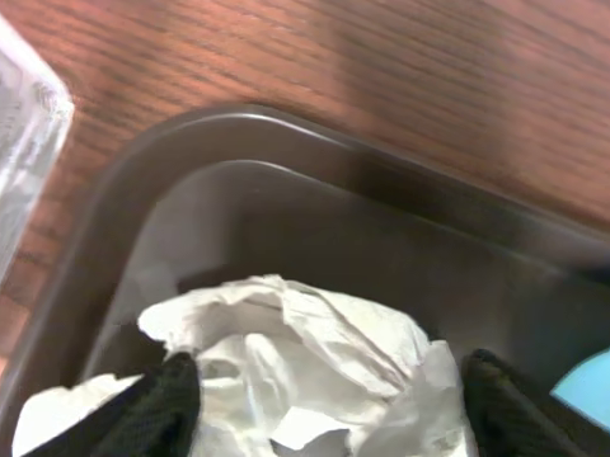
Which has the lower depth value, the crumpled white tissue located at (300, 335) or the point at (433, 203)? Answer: Looking at the crumpled white tissue located at (300, 335) and the point at (433, 203), what sits nearer the lens is the crumpled white tissue located at (300, 335).
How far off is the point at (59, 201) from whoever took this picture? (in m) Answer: In camera coordinates, the point at (59, 201) has a depth of 0.137 m.
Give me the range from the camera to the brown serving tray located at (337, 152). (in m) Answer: The brown serving tray located at (337, 152) appears at a camera distance of 0.137 m.
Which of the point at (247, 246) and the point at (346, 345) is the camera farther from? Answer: Comparing the point at (346, 345) and the point at (247, 246), the more distant object is the point at (247, 246).
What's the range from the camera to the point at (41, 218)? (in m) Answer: The photo places the point at (41, 218) at a depth of 0.136 m.
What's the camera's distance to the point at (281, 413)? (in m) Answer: From where the picture was taken, the point at (281, 413) is about 0.106 m away.
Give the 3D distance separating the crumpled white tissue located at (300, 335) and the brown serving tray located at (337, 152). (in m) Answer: The segment joining the crumpled white tissue located at (300, 335) and the brown serving tray located at (337, 152) has a length of 0.060 m.
